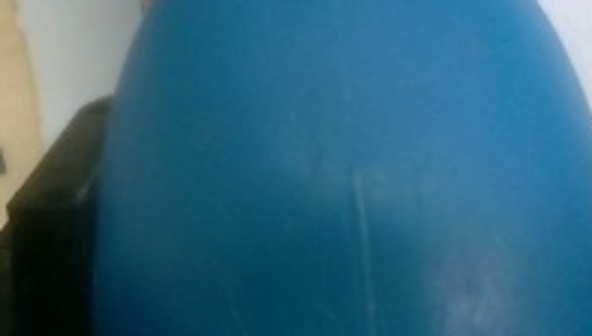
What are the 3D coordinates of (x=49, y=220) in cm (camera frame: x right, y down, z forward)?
(-2.9, 0.6, 7.5)

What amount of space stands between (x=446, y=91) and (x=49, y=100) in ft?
1.354

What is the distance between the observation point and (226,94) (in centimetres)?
7.2

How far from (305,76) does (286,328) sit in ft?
0.087

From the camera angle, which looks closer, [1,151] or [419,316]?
[419,316]

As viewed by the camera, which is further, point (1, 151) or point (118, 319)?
point (1, 151)

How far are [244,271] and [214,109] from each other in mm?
18

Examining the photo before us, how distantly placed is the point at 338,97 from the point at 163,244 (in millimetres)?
24

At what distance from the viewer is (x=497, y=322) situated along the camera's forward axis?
0.211 feet

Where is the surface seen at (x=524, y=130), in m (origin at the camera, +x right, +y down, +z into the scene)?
(0.025, -0.004, 0.073)

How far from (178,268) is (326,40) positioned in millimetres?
30

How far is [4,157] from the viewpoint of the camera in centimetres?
45.8

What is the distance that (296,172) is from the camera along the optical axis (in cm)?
6.7

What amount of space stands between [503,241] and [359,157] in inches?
0.65

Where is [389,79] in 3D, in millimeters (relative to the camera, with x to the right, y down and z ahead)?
(10, -10, 71)

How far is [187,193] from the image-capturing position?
0.070 meters

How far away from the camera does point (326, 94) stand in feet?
0.230

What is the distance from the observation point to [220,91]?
2.86 inches

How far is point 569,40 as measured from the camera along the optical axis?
418mm

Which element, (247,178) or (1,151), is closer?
(247,178)

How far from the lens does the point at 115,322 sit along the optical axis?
71mm
